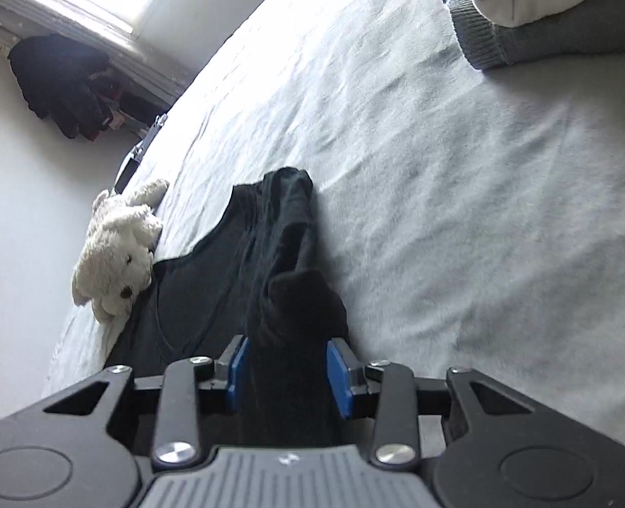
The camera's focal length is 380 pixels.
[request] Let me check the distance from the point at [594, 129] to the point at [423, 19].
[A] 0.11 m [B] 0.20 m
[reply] B
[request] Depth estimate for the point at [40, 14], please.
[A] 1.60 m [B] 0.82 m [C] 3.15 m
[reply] A
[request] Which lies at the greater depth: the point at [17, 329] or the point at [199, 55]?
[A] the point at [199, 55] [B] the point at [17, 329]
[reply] A
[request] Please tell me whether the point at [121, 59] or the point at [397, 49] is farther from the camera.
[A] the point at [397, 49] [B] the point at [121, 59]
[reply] B
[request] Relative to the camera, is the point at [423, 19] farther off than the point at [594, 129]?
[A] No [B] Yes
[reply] B
